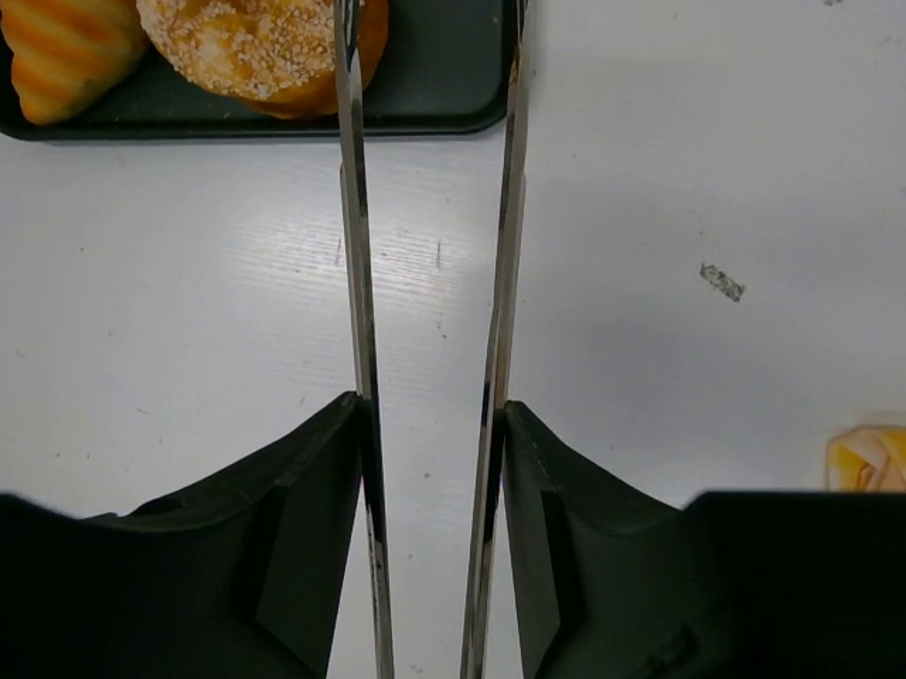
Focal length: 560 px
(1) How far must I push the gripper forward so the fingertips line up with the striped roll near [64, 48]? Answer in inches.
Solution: About 9.5 in, forward only.
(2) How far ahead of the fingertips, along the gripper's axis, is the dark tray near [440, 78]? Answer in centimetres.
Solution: Something like 25.0 cm.
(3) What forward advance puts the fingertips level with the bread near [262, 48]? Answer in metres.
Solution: 0.195 m ahead.
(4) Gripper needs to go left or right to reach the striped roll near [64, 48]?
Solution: I'm going with left.
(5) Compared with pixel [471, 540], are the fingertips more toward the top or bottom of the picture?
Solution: The fingertips are nearer the top of the picture than pixel [471, 540].
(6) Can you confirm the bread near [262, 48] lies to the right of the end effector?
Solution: no
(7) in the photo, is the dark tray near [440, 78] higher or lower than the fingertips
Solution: In the photo, the dark tray near [440, 78] appears higher than the fingertips.
